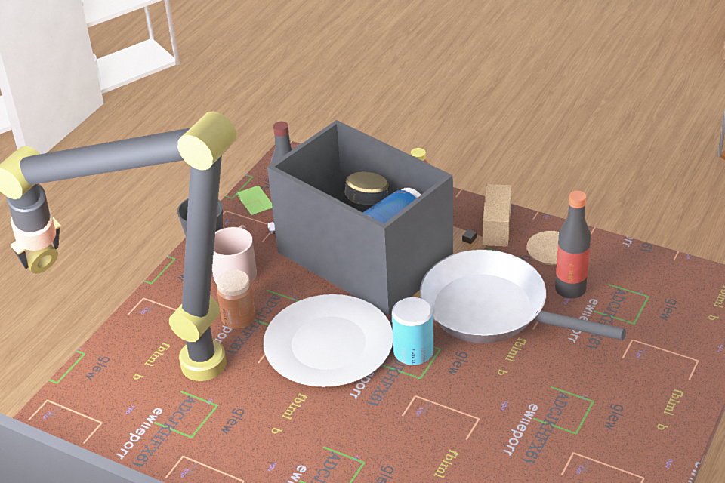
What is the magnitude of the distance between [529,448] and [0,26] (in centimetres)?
223.6

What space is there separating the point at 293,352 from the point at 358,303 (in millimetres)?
170

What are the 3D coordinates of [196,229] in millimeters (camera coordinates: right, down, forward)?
(-273, -21, 2102)

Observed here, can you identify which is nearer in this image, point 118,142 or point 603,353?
point 118,142

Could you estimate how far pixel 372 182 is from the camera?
8.241 ft

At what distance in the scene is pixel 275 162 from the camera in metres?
2.485

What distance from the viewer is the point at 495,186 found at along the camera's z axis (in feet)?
8.662

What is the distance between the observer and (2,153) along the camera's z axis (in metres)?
4.061

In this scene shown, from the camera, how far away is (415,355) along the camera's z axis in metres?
2.337

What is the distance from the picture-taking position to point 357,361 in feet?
7.751

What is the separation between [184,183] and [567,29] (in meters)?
1.491

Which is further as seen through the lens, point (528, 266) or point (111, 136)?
point (111, 136)

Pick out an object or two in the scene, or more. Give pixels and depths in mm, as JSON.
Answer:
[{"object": "mug", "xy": [234, 252], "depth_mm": 2589}, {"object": "jar", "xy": [236, 299], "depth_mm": 2396}]

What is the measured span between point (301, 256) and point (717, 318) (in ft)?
2.674

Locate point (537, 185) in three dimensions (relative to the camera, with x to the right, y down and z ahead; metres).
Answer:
(0.521, -0.168, 3.804)

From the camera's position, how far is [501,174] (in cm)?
385.2

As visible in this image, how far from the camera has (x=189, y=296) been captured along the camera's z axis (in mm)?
2228
